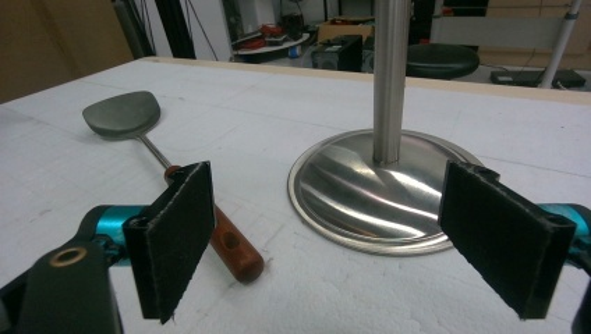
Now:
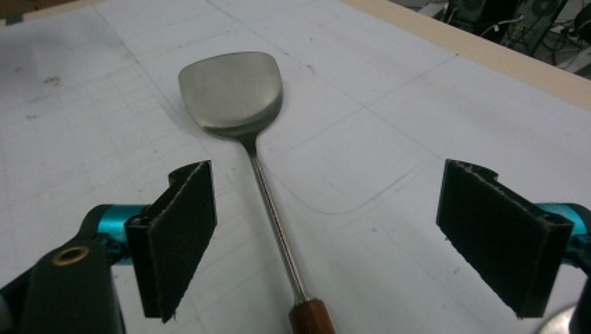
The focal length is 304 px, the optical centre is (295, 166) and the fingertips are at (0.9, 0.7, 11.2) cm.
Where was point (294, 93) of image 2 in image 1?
[170, 111]
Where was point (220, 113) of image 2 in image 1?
[117, 126]
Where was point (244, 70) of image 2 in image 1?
[131, 102]
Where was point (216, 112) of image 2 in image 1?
[114, 126]
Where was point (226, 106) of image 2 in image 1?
[121, 122]
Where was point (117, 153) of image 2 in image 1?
[39, 165]
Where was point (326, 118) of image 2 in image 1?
[191, 116]
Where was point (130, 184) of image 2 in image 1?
[53, 175]
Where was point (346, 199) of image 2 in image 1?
[204, 142]
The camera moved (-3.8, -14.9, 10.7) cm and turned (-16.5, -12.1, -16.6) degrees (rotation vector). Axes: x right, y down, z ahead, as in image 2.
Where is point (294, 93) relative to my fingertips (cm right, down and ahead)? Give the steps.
Same point in image 1: (170, 111)
Lens distortion: small
Corrected for the turn = (170, 111) rotated by (16.5, 12.1, 16.6) degrees = (264, -7)
Shift in y = -7 - 93 = -100 px
Pixels from centre = -7 - 166 = -173 px
Depth = (focal length * move down - pixels from centre * move ahead) / shift = (304 * (-14.9) - (-173) * 10.7) / (-100) = (-4529.6 - (-1851.1)) / (-100) = -2678.5 / (-100) = 26.8 cm
Right of the camera = (x - centre x) * depth / focal length = (294 - 295) * 26.8 / 304 = -0.1 cm
Down from the camera = (y - centre y) * depth / focal length = (93 - 166) * 26.8 / 304 = -6.4 cm
Offset = (right, down, depth) - fingertips = (-0.1, -6.4, 26.8) - (0.9, 0.7, 11.2) = (-1.0, -7.1, 15.6) cm
Between the fingers? no
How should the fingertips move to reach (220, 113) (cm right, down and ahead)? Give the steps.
Same point in image 1: (117, 126)
Lens distortion: small
Corrected for the turn = (117, 126) rotated by (16.5, 12.1, 16.6) degrees = (212, -2)
Shift in y = -2 - 113 = -115 px
Pixels from centre = -2 - 166 = -168 px
Depth = (focal length * move down - pixels from centre * move ahead) / shift = (304 * (-14.9) - (-168) * 10.7) / (-115) = (-4529.6 - (-1797.6)) / (-115) = -2732 / (-115) = 23.8 cm
Right of the camera = (x - centre x) * depth / focal length = (220 - 295) * 23.8 / 304 = -5.9 cm
Down from the camera = (y - centre y) * depth / focal length = (113 - 166) * 23.8 / 304 = -4.1 cm
Offset = (right, down, depth) - fingertips = (-5.9, -4.1, 23.8) - (0.9, 0.7, 11.2) = (-6.8, -4.8, 12.6) cm
Between the fingers? no
